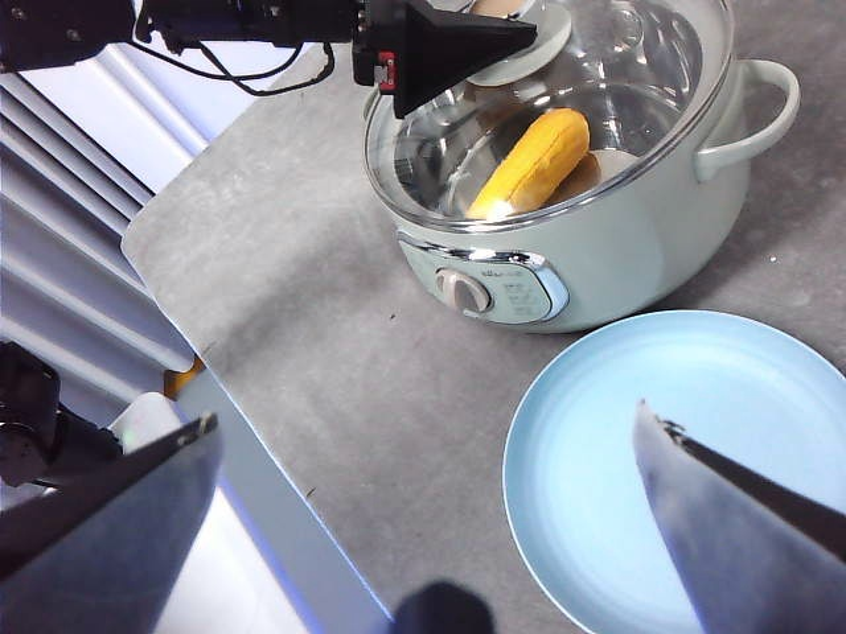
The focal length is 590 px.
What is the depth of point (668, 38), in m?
0.401
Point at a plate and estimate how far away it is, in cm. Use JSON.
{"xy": [602, 449], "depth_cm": 37.4}
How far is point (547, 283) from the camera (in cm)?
35.4
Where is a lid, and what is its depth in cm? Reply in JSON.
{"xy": [633, 78], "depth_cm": 45.0}
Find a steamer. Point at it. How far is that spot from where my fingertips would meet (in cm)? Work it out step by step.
Where the fingertips would meet: at (433, 429), depth ≈ 13.4 cm
Steamer: at (647, 250), depth ≈ 35.1 cm
Ahead = object depth - fingertip depth = 35.1 - 13.4 = 21.7 cm
Right of the fingertips ≈ 12.5 cm
Down from the fingertips ≈ -6.4 cm
Distance = √(ahead² + right² + down²) = √(21.7² + 12.5² + (-6.4)²) = 25.8 cm
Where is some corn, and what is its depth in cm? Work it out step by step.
Pixel: (537, 164)
Edge pixels: (511, 152), (553, 193)
Apparent size = √((553 - 511)² + (193 - 152)²) = 59 px
Physical size ≈ 4.4 cm
Depth = focal length × physical size / apparent size = 590 × 4.4 / 59 = 44.0 cm
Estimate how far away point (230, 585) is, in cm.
45.2
